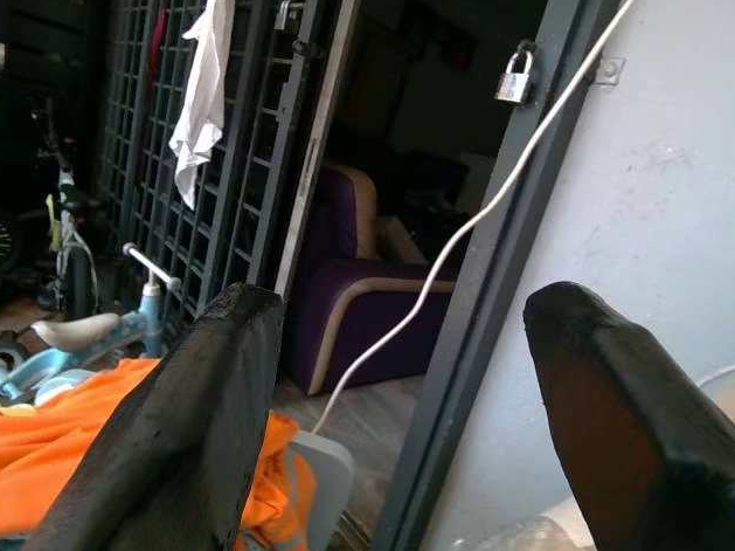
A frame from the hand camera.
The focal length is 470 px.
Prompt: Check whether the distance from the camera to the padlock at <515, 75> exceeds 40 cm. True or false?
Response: True

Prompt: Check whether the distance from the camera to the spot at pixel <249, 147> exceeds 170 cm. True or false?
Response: False

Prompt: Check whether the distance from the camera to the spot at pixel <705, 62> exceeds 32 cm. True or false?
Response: True

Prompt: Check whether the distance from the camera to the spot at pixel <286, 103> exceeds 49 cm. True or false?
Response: True

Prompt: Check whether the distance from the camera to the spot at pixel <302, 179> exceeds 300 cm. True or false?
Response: False

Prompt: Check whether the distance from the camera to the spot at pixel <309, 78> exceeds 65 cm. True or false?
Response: True

